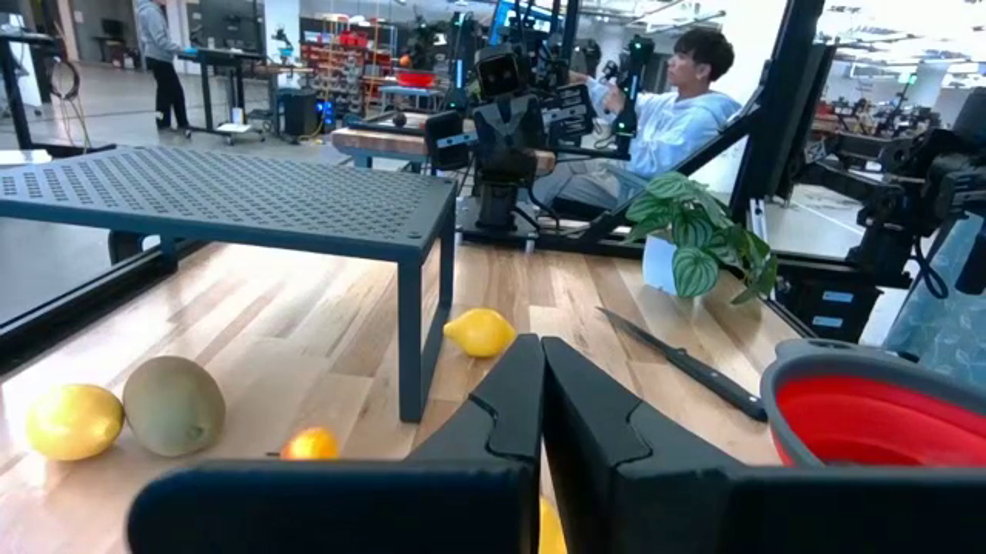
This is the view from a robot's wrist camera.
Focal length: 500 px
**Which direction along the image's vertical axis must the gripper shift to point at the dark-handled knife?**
Down.

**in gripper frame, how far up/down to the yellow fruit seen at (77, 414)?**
Down by 132 mm.

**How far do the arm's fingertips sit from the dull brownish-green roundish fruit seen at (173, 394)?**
325 mm.

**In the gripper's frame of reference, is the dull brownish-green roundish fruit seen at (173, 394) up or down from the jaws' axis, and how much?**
Down by 131 mm.

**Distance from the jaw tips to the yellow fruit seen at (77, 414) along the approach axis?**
167 mm.

